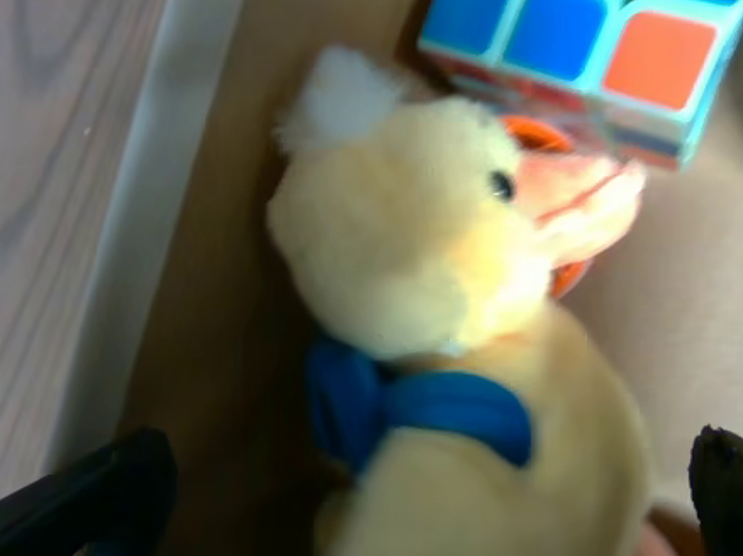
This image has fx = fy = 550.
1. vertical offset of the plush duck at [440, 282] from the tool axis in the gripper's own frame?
0.030 m up
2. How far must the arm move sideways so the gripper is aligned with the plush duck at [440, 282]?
0.003 m right
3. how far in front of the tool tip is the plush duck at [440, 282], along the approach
0.009 m
